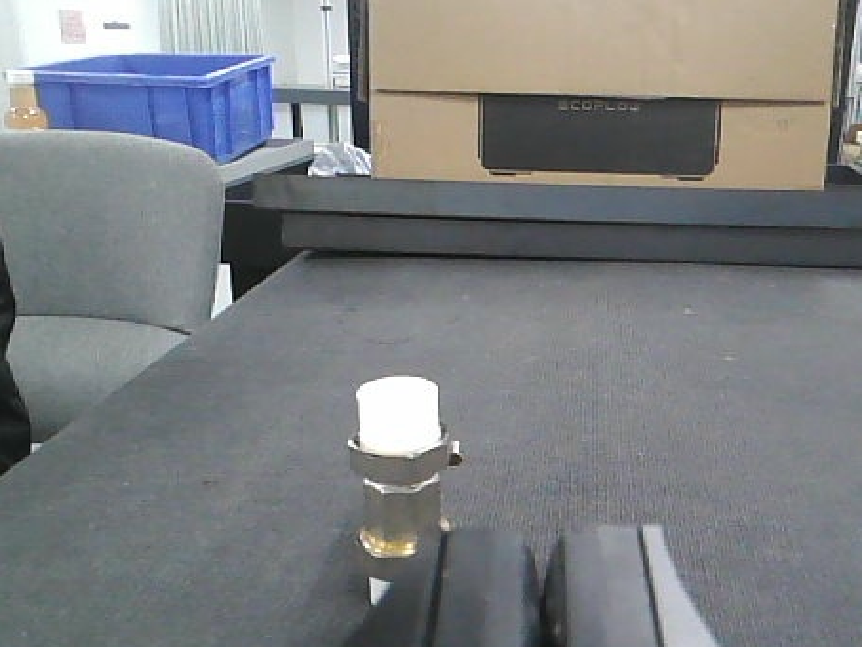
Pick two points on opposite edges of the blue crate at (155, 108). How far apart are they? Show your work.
Real size: about 37.0 cm
Edge pixels: (40, 108), (271, 108)
Apparent size = 271 - 40 = 231 px
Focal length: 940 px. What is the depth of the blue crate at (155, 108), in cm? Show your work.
Depth = focal length * real size / apparent size = 940 * 37.0 / 231 = 150.6 cm
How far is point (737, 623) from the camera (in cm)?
37.2
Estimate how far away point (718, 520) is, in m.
0.45
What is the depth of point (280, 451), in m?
0.51
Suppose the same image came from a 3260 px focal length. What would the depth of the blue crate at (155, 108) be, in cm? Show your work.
Depth = focal length * real size / apparent size = 3260 * 37.0 / 231 = 522.2 cm
